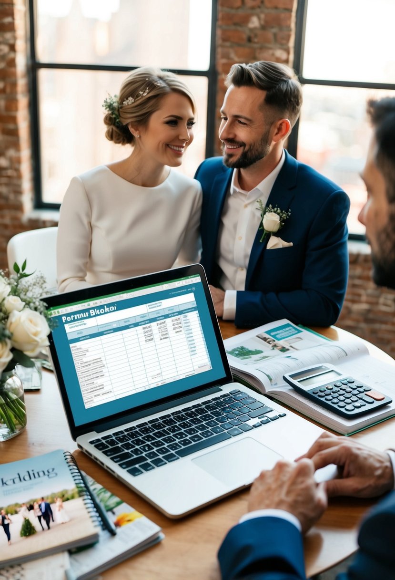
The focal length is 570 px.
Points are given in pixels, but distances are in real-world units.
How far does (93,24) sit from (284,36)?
3.94ft

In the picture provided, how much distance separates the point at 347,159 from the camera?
11.7 feet

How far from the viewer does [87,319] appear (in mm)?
1267

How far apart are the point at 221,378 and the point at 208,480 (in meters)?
0.35

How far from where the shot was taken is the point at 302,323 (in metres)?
2.02

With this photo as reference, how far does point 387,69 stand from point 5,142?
2.38m

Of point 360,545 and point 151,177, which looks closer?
point 360,545

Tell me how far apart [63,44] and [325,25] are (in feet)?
5.30

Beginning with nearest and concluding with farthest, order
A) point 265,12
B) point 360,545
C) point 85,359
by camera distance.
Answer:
point 360,545, point 85,359, point 265,12

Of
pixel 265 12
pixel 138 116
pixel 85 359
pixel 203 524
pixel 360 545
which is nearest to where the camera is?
pixel 360 545

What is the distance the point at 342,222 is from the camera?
6.98ft

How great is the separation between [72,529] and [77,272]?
1.33 meters

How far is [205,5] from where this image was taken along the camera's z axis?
341cm

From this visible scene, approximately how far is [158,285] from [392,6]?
2728 millimetres

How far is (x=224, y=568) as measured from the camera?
0.89 metres

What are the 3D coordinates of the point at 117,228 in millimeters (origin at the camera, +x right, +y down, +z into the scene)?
(-317, -244, 2271)

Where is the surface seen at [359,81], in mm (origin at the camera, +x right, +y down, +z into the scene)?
(954, -1228, 3385)

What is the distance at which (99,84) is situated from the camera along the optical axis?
3660 mm

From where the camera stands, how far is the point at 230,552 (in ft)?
2.94

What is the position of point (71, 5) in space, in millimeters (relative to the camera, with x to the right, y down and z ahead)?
(-777, -1747, 3529)

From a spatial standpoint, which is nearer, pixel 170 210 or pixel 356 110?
pixel 170 210

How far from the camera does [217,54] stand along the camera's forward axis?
11.0 ft

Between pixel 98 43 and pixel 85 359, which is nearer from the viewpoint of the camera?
pixel 85 359
